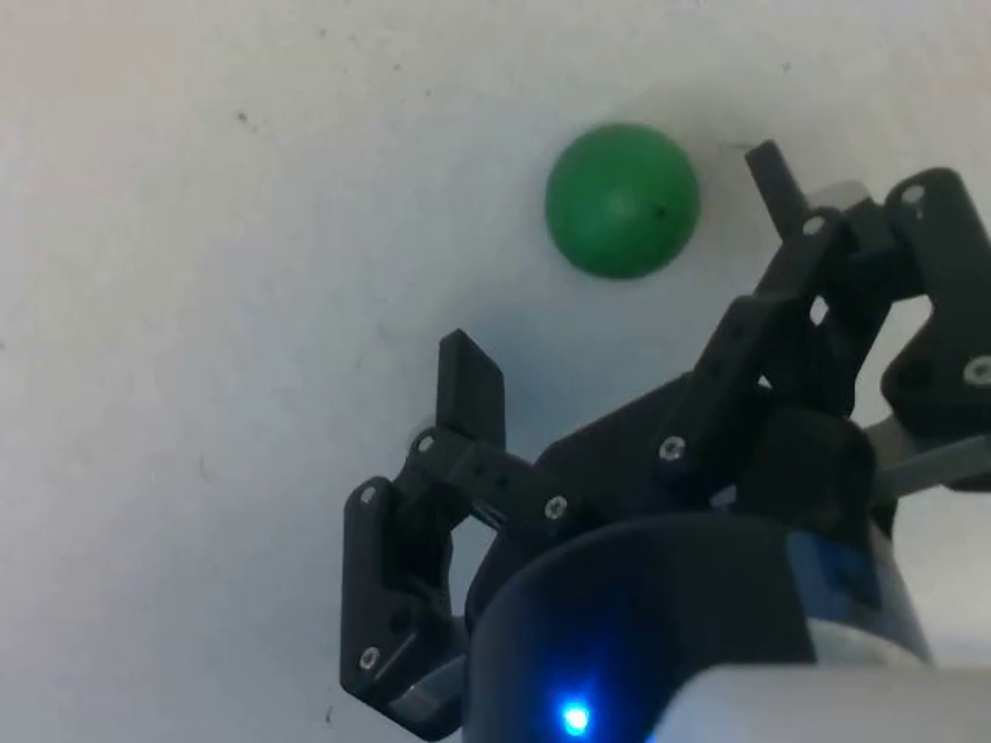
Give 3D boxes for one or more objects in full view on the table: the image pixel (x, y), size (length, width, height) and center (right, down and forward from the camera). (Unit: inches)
1. green ball: [623, 200]; [1.6, 1.4, 1.6]; [1.4, -2.1, 10.7] in

